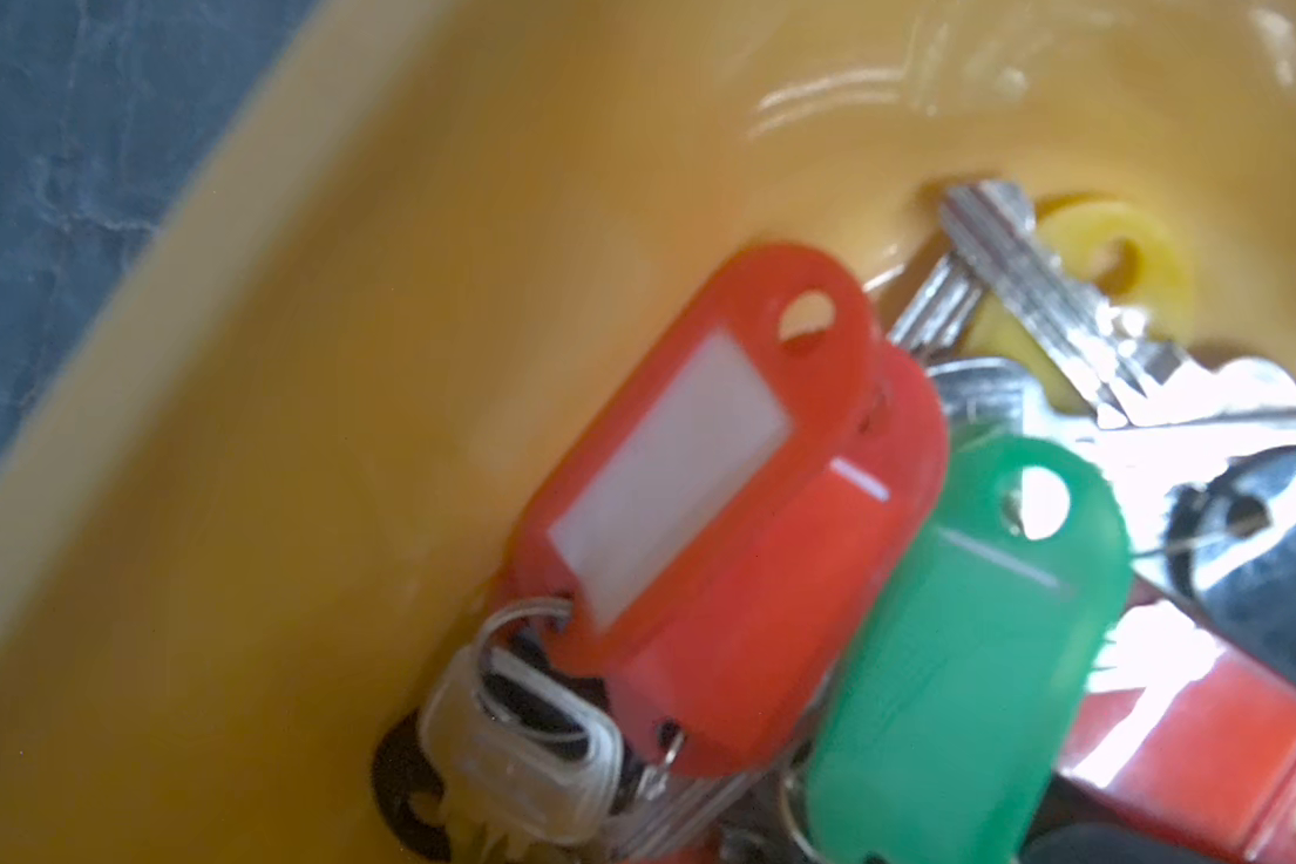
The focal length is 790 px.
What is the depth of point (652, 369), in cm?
8.3
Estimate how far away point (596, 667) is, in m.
0.08
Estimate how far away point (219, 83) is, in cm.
10.7
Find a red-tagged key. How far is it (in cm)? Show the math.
Location: (739, 408)
Endpoints: (572, 609), (851, 276)
Span in the image = √((851 − 572)² + (609 − 276)²) = 434 px
Physical span ≈ 4.4 cm
Depth = focal length × physical span / span in the image = 790 × 4.4 / 434 = 8.0 cm
